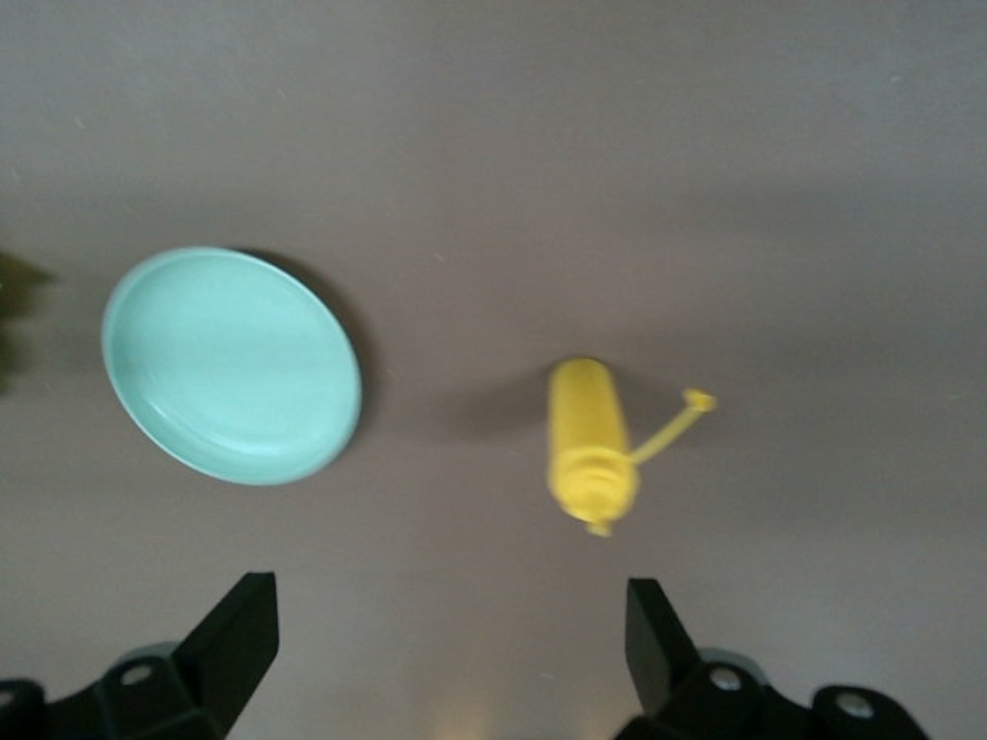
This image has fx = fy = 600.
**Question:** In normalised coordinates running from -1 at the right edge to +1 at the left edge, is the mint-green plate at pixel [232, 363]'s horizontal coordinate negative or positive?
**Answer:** positive

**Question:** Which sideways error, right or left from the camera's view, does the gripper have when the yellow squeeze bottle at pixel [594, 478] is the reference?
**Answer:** left

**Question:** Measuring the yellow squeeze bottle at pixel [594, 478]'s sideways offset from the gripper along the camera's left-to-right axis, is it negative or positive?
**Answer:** positive

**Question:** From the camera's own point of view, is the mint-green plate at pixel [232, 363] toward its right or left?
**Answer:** left

